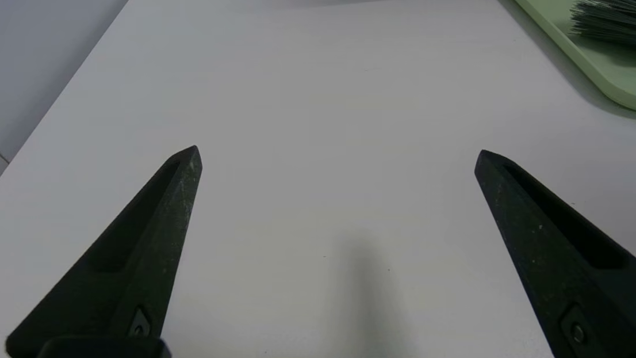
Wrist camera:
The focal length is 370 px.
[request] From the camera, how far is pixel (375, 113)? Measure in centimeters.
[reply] 26.7cm
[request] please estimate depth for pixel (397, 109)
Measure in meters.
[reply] 0.267m
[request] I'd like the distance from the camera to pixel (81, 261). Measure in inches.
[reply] 2.9in
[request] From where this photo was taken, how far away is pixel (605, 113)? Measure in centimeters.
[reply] 24.7cm
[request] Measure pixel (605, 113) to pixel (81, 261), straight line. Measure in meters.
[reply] 0.301m
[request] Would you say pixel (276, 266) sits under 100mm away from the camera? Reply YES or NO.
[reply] NO
